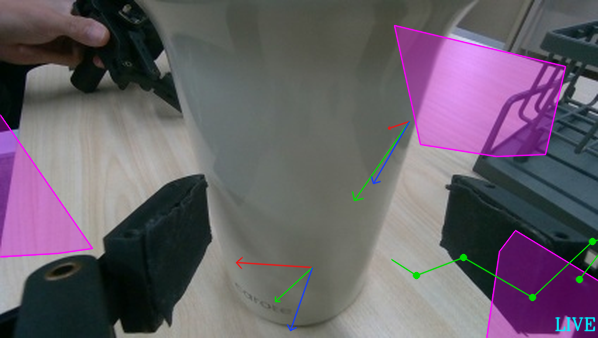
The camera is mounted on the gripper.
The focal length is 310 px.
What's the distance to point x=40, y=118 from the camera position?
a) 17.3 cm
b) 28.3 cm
b
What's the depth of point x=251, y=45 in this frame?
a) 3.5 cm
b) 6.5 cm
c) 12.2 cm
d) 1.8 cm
b
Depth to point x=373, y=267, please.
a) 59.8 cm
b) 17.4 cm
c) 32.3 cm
b
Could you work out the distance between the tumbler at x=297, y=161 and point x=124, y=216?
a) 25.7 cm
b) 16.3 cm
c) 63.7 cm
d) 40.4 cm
b
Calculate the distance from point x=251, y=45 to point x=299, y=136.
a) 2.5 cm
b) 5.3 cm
a
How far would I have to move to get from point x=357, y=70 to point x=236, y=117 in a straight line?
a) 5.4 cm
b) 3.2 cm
b
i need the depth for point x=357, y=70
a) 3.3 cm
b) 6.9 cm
b
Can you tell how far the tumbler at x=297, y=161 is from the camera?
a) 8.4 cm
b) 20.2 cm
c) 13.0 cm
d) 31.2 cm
a
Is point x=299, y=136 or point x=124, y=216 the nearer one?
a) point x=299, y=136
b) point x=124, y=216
a
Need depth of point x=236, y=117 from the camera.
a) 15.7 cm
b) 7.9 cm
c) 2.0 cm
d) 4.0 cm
b
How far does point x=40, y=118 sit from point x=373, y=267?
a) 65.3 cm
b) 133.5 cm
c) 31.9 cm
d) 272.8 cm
c
